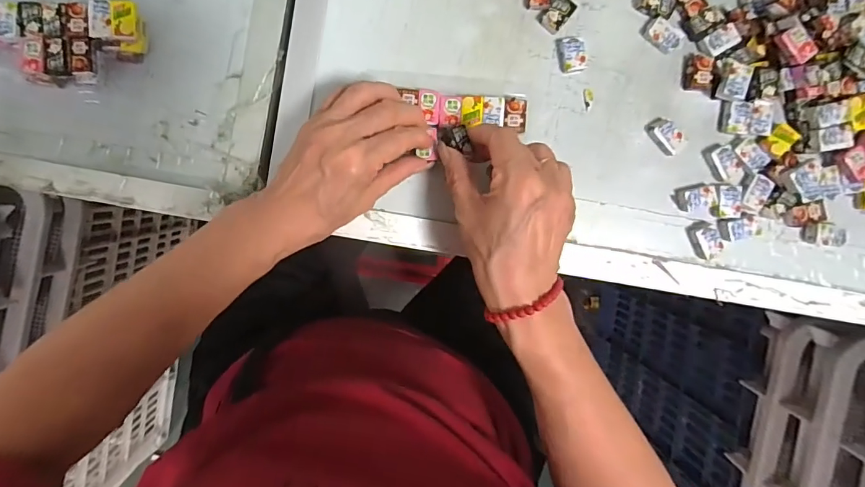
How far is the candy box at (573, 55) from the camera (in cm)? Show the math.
Endpoints: (571, 36), (571, 74)
Actual size ≈ 2.9 cm
Apparent size = 74 - 36 = 38 px
Focal length ≈ 440 px
Distance from the camera = focal length * actual size / apparent size = 440 * 2.9 / 38 = 33.6 cm
